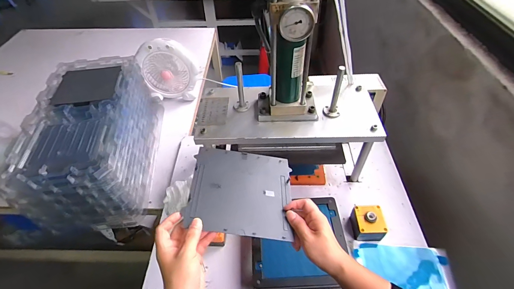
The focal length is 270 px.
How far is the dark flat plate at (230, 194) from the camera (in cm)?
50.4
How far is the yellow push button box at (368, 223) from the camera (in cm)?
74.7
